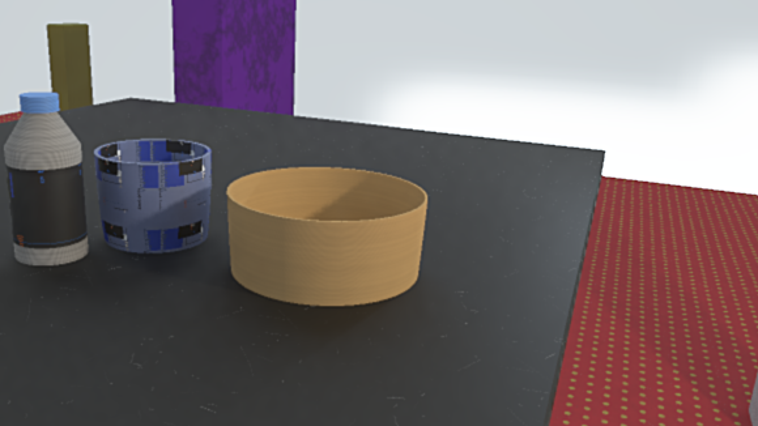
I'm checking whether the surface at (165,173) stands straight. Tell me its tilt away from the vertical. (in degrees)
0 deg
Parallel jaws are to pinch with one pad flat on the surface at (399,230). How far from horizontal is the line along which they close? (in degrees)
2 deg
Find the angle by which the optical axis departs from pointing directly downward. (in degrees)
73 deg
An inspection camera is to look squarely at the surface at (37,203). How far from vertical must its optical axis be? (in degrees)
90 deg
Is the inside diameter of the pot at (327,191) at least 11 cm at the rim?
Yep
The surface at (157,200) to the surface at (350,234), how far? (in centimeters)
20 cm
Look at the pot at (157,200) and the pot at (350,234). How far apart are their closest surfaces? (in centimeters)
4 cm
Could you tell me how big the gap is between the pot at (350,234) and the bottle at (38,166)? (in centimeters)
13 cm
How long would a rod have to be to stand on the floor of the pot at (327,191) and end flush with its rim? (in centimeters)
6 cm
